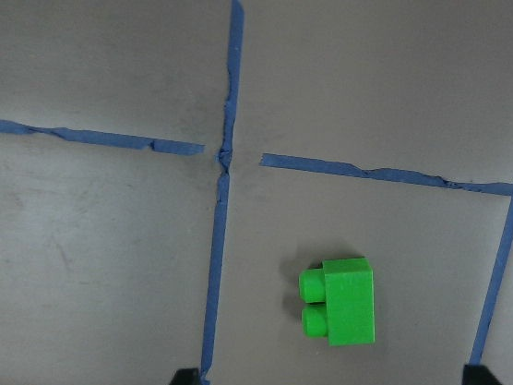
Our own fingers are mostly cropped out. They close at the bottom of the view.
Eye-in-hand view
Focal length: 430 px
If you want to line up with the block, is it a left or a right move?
Right
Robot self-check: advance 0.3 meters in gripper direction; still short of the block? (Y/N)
N
